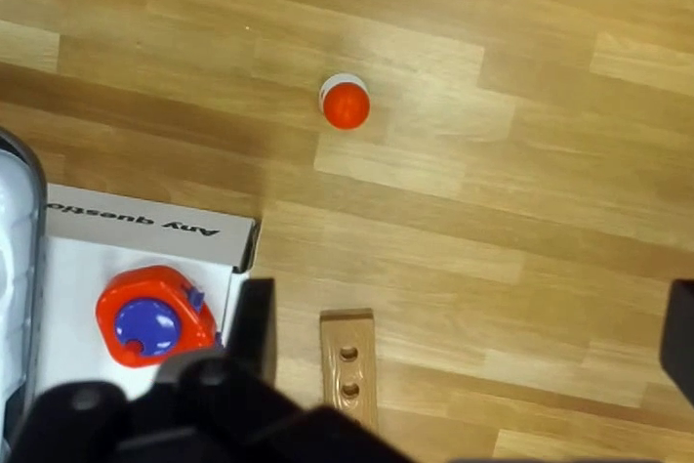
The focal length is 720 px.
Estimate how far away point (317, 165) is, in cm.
50.9
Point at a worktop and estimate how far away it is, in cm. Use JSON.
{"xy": [585, 177], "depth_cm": 51.5}
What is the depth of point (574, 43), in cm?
48.9
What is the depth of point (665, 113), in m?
0.50
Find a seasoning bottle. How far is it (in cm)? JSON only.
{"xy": [346, 101], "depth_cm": 43.3}
